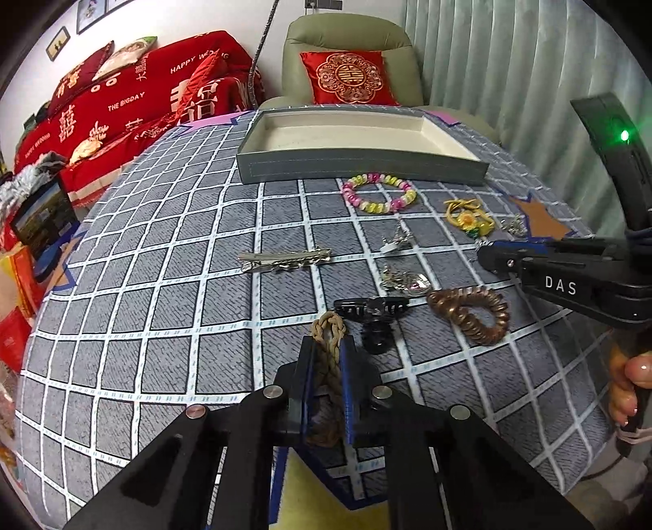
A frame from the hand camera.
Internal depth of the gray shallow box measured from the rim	3 centimeters
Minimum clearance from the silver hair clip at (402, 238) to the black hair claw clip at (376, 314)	5 centimeters
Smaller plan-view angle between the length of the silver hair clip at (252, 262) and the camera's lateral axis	1 deg
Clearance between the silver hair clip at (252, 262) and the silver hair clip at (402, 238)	3 centimeters
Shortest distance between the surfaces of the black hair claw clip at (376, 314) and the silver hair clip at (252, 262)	4 centimeters
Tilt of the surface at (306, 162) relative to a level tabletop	87 deg
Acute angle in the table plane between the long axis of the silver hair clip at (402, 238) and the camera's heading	36 deg
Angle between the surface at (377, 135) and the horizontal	1 deg
